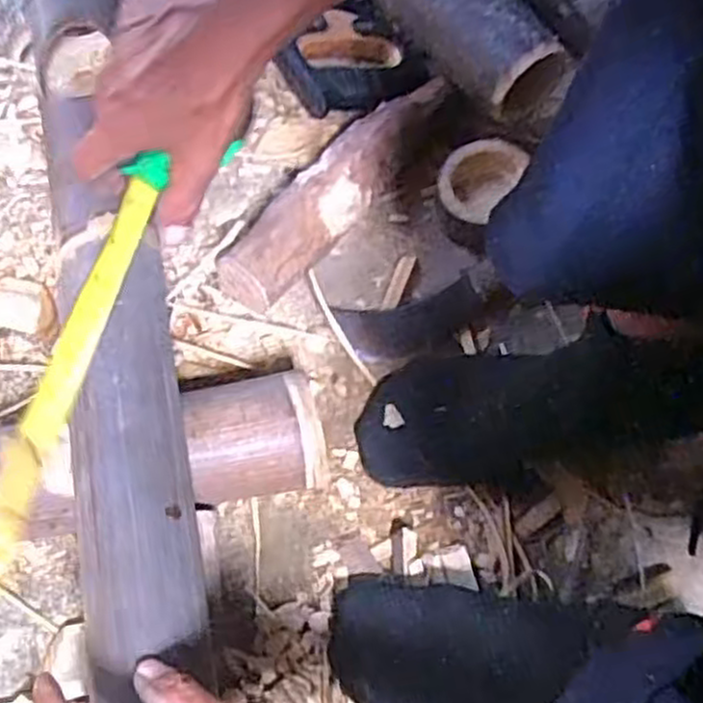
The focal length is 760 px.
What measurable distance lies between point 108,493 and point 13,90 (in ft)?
1.26

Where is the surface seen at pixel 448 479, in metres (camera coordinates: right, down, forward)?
(0.065, 0.092, 0.561)

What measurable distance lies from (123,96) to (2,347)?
231 mm

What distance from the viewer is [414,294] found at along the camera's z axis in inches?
24.21

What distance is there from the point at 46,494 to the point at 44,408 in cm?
6.7

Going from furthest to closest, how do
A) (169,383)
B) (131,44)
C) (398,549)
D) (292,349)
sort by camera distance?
(292,349) → (398,549) → (169,383) → (131,44)

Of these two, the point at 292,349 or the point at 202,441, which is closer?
the point at 202,441

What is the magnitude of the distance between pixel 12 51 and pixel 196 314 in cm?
26.2

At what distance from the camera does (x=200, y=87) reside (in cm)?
39.3

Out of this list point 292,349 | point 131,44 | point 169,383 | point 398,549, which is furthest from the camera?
point 292,349

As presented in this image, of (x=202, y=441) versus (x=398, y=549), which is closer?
(x=202, y=441)

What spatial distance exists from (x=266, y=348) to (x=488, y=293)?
0.17 metres

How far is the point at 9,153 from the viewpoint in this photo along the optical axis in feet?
1.98

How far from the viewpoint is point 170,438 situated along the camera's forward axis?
44.2 centimetres

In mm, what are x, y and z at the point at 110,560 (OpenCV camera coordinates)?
(-133, 116, 399)

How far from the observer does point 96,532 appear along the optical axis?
1.321 feet

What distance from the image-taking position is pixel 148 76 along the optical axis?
39.6cm

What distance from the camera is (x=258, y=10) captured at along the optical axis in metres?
0.38

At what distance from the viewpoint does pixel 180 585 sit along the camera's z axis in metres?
0.41

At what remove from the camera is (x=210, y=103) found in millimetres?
399

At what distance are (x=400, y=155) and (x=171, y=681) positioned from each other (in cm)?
43.3

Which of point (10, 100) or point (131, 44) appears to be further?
point (10, 100)

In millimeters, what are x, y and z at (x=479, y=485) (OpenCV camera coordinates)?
(87, 97, 564)
